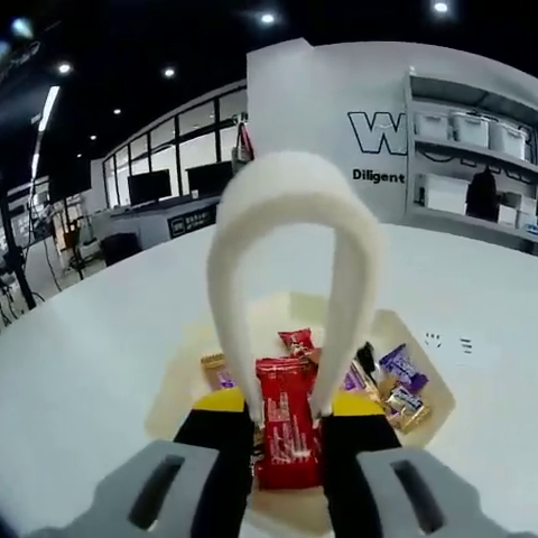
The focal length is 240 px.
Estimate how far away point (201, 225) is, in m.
2.027
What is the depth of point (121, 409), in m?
0.146
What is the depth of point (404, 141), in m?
1.674
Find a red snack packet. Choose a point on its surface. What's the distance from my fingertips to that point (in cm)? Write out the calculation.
Where the fingertips would meet: pixel (304, 378), depth ≈ 12.8 cm
Red snack packet: pixel (297, 341), depth ≈ 19.8 cm
Forward = object depth - fingertip depth = 19.8 - 12.8 = 7.0 cm
Right of the fingertips ≈ 0.0 cm
Down from the fingertips ≈ -0.5 cm
Straight-line distance = √(forward² + right² + down²) = √(7.0² + 0.0² + (-0.5)²) = 7.0 cm
